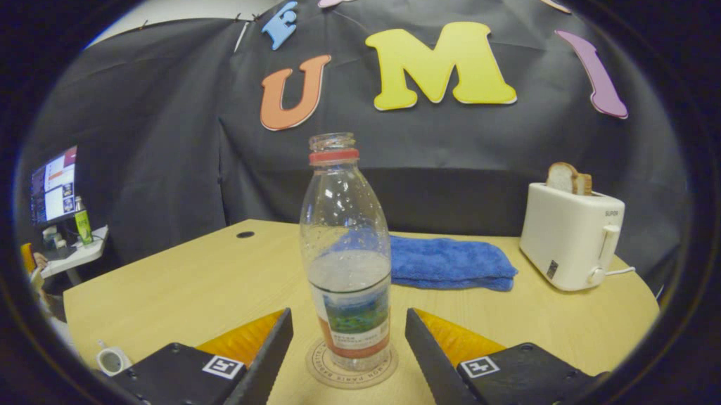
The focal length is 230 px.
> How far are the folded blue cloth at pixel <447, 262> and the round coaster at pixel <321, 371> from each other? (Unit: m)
0.246
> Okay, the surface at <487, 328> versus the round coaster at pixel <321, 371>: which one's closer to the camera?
round coaster at pixel <321, 371>
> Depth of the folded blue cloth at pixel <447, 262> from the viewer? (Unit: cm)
31.7
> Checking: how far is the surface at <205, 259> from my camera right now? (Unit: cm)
40.2
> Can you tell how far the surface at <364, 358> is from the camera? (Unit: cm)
13.9
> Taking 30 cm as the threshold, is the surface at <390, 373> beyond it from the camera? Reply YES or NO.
NO.
